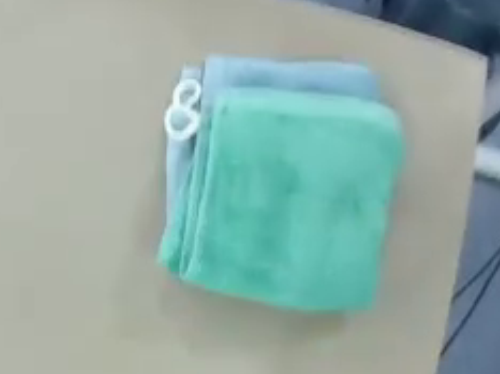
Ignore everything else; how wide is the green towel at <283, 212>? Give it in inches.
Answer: Maybe 6.5 inches.
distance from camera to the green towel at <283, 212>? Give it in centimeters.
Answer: The depth is 60.0 centimeters.
